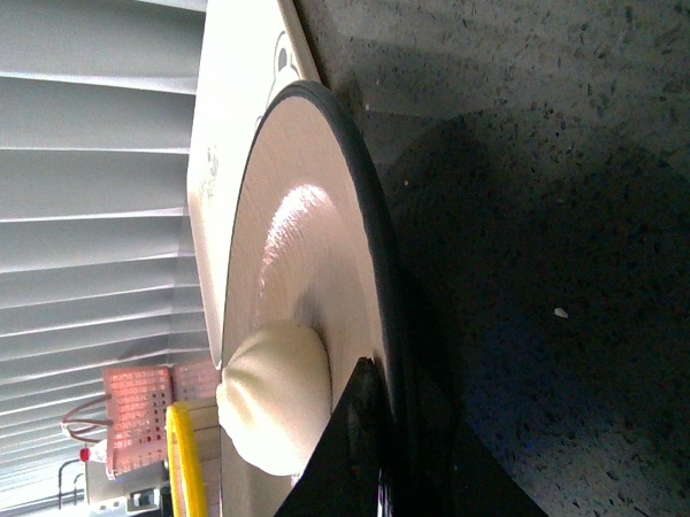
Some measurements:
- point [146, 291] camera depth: 102 cm.
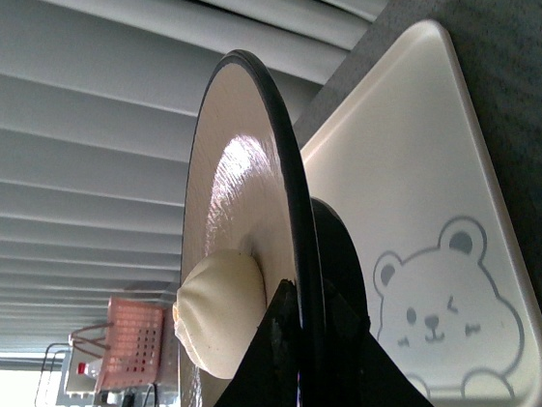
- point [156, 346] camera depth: 119 cm.
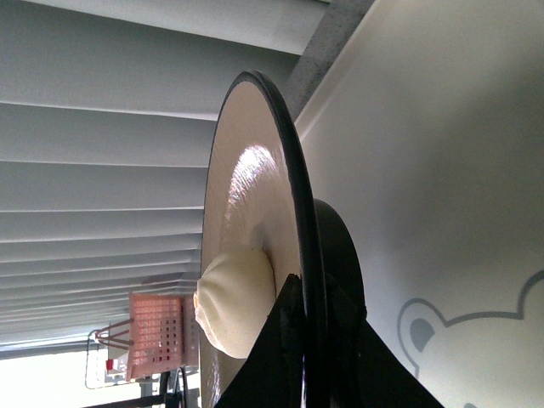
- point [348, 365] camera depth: 6 cm.
